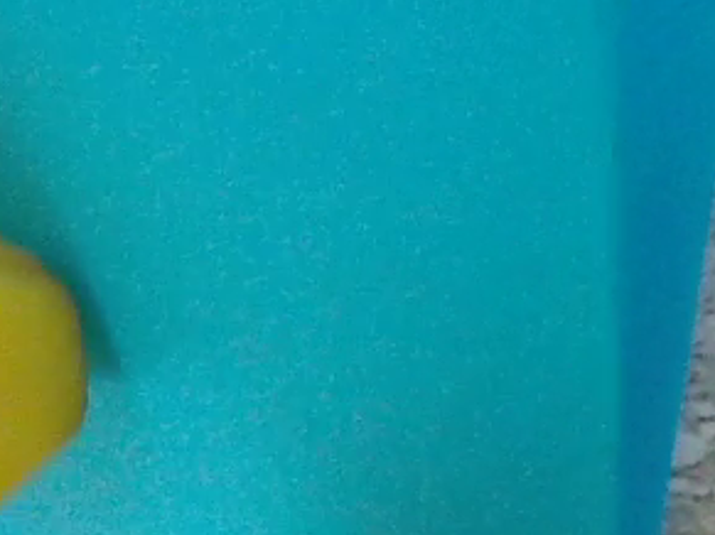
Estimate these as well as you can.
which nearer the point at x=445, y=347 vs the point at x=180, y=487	the point at x=445, y=347
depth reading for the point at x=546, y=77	2.5 inches
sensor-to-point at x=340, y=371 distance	3.1 inches
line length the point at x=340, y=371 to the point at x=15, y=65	1.9 inches
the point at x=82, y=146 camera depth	3.7 inches
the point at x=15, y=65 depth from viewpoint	3.9 inches
